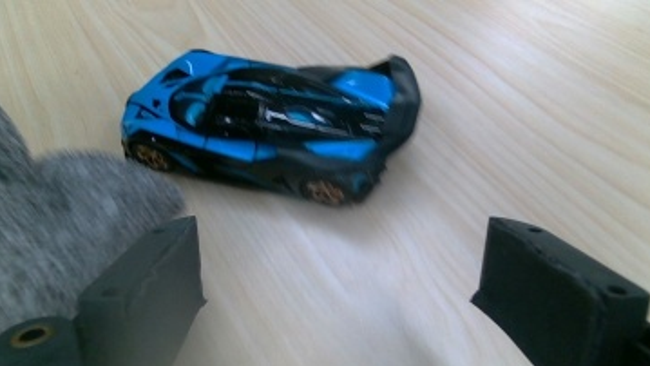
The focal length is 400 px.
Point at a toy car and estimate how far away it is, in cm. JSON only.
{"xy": [292, 131], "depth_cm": 16.9}
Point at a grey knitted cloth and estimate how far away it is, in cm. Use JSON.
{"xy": [26, 232], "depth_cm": 11.7}
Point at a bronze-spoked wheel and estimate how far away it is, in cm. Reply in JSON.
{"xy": [149, 156], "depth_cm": 19.6}
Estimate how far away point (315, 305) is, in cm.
15.9
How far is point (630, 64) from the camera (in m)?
0.204
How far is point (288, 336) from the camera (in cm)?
15.4
